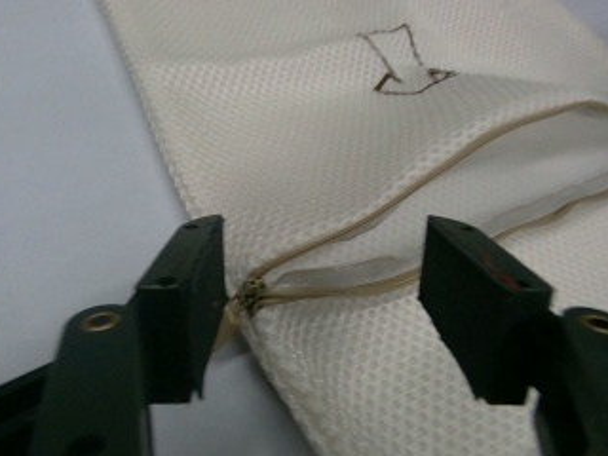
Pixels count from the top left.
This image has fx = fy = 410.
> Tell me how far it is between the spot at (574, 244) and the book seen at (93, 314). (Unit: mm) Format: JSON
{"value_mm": null}
